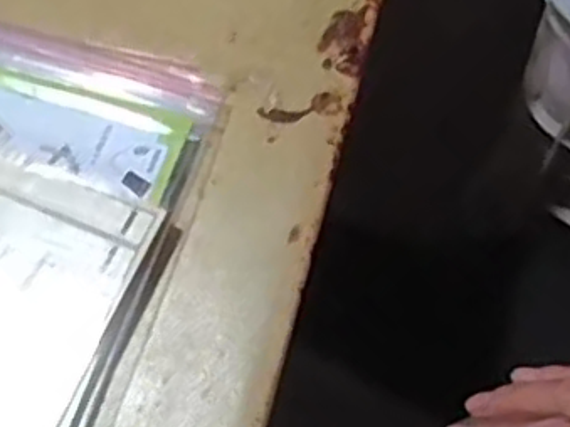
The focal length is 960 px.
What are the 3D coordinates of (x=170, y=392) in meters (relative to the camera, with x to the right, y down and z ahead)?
(-0.045, 0.069, 0.367)

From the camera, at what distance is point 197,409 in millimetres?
364

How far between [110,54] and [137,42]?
0.53 inches

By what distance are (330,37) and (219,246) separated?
0.108 m

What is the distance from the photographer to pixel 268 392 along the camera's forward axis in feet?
1.209

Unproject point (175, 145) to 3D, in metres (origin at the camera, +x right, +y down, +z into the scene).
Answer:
(-0.047, -0.028, 0.401)

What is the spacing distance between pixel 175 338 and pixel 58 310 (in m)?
0.047

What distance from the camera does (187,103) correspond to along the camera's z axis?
41.1 centimetres

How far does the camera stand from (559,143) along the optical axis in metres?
0.643

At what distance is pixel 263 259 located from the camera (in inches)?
15.22

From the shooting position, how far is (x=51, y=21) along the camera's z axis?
1.439ft

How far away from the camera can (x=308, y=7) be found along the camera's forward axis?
430 mm

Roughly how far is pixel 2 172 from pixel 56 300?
62 mm

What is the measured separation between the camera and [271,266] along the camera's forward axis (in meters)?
0.386

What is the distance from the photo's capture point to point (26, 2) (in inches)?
17.43

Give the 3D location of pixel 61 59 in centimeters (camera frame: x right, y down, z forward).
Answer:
(-10.1, -6.8, 42.6)
